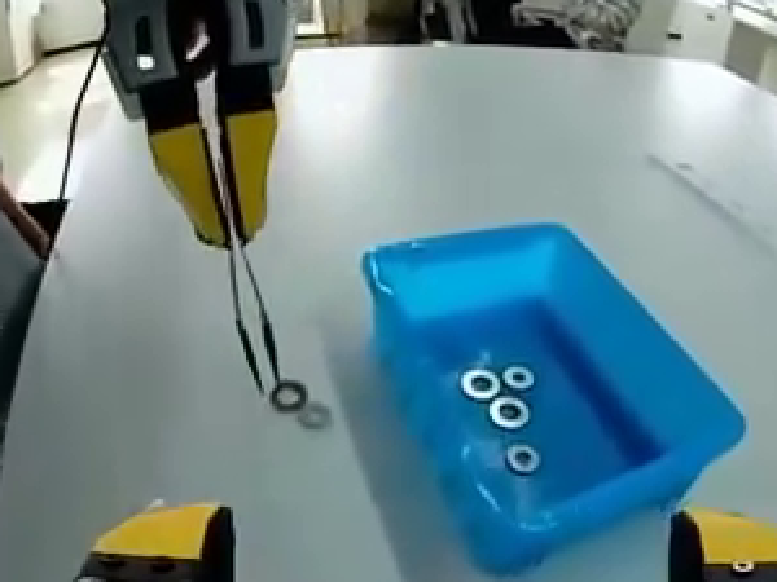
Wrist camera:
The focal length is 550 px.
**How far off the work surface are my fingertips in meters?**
Approx. 0.088 m.

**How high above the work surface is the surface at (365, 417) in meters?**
Approx. 0.000 m.

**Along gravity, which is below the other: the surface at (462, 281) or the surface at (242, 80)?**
The surface at (462, 281).

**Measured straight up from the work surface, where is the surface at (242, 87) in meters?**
Approx. 0.147 m.

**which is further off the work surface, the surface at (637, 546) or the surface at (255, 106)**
The surface at (255, 106).

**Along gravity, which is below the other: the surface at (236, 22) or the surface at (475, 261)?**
The surface at (475, 261).

